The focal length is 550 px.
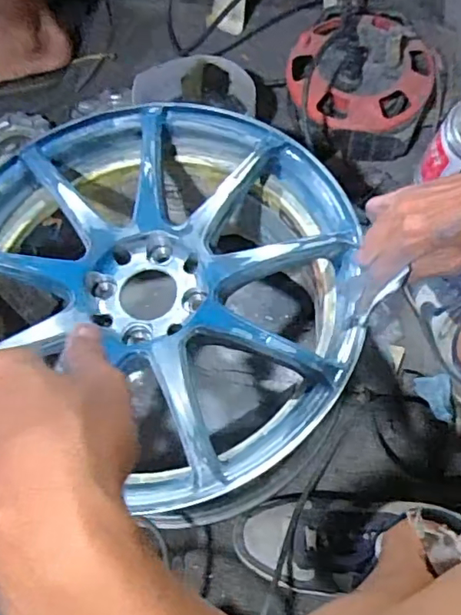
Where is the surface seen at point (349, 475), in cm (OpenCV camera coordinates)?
(14.2, 20.1, 63.3)

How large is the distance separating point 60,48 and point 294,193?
1.690 ft

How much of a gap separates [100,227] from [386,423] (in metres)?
0.399

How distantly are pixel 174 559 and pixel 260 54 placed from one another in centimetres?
74.8

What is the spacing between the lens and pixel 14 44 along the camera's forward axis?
849 millimetres

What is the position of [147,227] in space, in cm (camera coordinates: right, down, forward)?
(-8.5, -8.1, 58.0)

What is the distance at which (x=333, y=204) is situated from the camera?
55.9 cm

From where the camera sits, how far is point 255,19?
91.7cm

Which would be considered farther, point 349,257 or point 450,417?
point 450,417

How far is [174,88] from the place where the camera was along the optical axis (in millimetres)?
798

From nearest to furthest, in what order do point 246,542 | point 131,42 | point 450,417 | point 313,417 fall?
point 313,417
point 246,542
point 450,417
point 131,42

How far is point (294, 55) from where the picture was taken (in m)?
0.810

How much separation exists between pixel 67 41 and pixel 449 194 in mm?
690

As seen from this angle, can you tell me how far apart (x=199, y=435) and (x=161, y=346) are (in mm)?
102

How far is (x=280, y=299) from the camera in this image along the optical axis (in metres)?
0.728

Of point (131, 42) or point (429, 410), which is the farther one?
point (131, 42)

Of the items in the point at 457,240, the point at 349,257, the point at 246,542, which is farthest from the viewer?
the point at 246,542

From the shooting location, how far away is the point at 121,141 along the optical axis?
64.0cm

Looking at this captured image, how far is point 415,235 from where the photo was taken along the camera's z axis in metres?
0.425

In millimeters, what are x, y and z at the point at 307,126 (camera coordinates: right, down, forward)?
(108, -246, 767)

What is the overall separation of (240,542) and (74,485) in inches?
18.40

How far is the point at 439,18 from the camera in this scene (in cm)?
90.7

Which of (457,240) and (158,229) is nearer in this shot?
(457,240)
